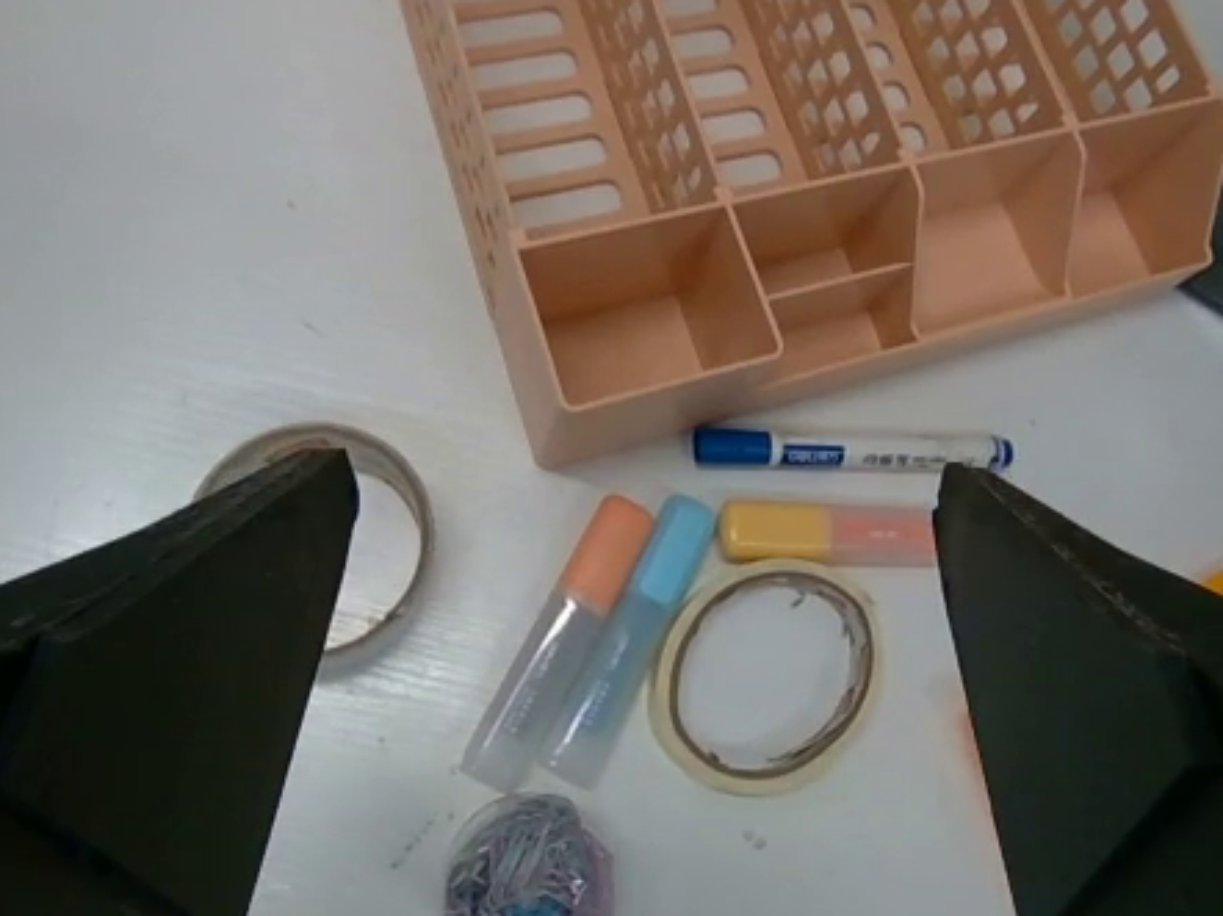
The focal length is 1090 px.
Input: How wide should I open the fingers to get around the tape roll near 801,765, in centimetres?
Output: 8.8 centimetres.
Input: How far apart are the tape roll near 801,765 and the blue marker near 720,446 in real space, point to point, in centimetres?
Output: 12.8 centimetres.
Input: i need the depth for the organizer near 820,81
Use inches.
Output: 19.9 inches.
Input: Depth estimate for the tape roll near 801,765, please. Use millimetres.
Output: 420 millimetres.
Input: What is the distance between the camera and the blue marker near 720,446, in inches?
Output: 17.7 inches.
